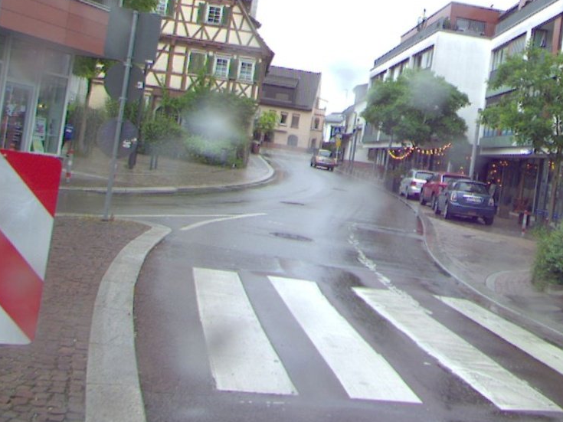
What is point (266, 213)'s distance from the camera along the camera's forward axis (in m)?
18.3

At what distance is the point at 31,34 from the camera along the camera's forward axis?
765 inches

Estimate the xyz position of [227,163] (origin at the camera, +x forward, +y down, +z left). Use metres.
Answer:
(40.14, -2.41, 2.73)

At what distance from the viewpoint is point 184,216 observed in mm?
14808

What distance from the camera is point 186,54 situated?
4588 centimetres

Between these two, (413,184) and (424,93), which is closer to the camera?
(413,184)

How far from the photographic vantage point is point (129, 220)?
1221cm

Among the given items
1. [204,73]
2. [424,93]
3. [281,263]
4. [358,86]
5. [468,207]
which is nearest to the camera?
[281,263]

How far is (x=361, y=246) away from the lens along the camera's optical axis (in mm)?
14195

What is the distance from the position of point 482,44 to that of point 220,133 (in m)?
16.6

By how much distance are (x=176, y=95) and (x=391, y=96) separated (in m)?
13.4

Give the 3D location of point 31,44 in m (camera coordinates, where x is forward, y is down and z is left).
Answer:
(20.61, -4.20, 6.43)

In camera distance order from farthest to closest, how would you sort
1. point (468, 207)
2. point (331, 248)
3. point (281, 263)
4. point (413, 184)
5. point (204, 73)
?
point (204, 73)
point (413, 184)
point (468, 207)
point (331, 248)
point (281, 263)

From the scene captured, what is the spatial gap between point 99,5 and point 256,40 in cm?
2053

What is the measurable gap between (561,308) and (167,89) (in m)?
38.9

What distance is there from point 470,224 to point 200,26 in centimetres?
2588

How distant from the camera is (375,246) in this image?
14483 mm

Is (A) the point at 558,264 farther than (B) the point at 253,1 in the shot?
No

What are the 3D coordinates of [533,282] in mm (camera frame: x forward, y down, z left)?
(11401, 1074, -3902)

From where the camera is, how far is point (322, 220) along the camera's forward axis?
60.7ft

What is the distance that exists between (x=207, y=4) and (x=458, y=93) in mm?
15870

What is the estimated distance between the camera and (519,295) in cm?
1021
